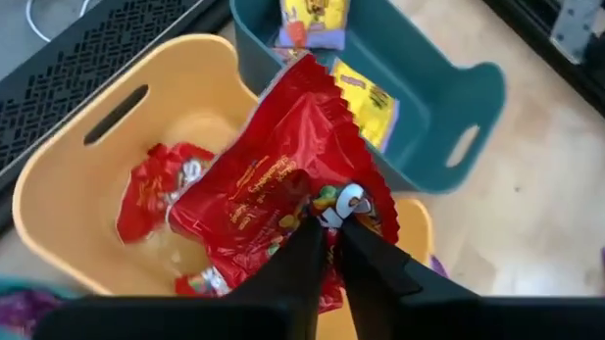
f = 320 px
In this image, the depth of the orange bin at [78, 162] is roughly 0.17m.
In this image, the depth of the point at [560, 237] is roughly 0.35m.
In this image, the depth of the point at [204, 97] is roughly 0.23m.
In this image, the depth of the point at [380, 276] is roughly 0.07m.
